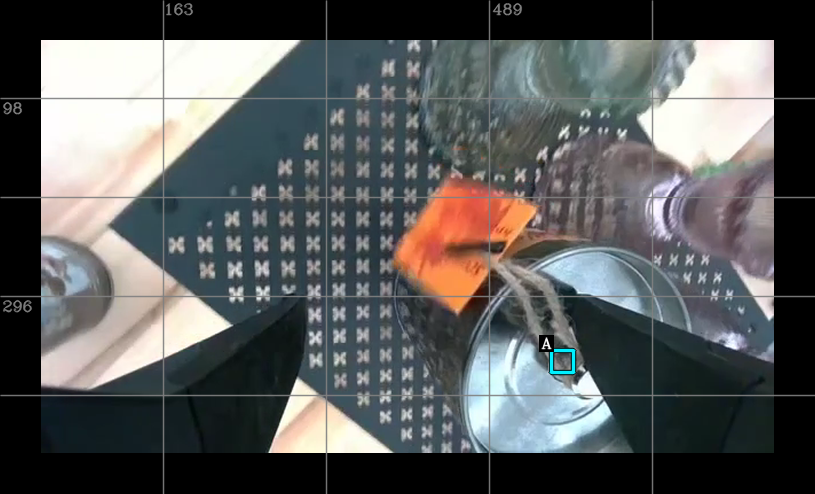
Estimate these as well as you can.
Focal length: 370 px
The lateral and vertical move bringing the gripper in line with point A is 0.034 metres to the right and 0.011 metres down.
